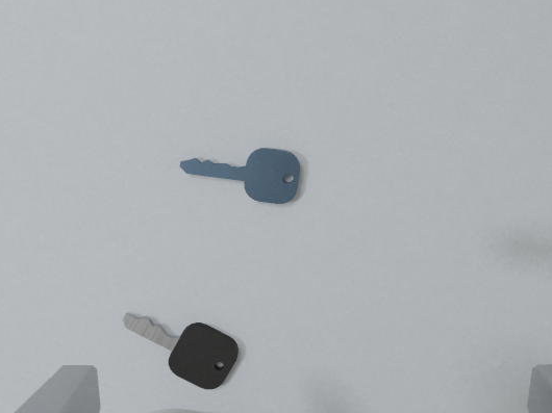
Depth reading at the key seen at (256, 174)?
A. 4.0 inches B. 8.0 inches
B. 8.0 inches
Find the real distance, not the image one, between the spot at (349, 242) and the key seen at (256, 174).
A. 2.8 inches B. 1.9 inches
B. 1.9 inches
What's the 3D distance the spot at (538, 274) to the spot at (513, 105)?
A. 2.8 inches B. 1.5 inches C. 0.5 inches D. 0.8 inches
A. 2.8 inches
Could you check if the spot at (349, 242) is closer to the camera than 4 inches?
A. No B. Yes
A. No
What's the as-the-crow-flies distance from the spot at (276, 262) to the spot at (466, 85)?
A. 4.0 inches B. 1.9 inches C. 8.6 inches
A. 4.0 inches
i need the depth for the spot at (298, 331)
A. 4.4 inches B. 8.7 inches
B. 8.7 inches
